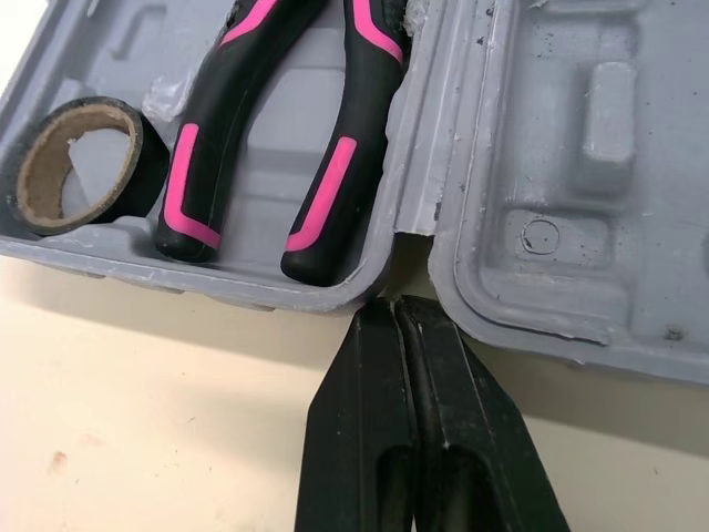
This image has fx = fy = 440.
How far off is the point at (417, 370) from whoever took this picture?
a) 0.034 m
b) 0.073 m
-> b
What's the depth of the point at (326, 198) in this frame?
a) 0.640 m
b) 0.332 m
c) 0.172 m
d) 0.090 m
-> d
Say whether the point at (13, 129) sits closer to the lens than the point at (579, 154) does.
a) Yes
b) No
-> b
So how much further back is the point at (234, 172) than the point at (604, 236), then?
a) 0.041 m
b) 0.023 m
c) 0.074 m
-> b
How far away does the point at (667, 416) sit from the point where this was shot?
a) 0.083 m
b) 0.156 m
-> a
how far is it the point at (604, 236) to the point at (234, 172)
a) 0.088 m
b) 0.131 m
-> a
